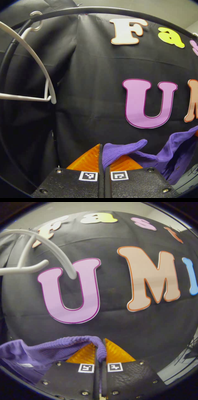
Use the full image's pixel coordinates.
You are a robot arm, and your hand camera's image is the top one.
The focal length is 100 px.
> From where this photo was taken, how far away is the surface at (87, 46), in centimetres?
around 49.4 centimetres
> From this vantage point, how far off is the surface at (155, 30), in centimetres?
around 48.0 centimetres
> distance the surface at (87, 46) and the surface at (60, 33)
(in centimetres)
around 17.8 centimetres
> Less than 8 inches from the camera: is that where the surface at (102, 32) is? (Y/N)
N
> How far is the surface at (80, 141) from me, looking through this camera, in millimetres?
around 439 millimetres
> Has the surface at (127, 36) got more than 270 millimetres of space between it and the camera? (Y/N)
Y
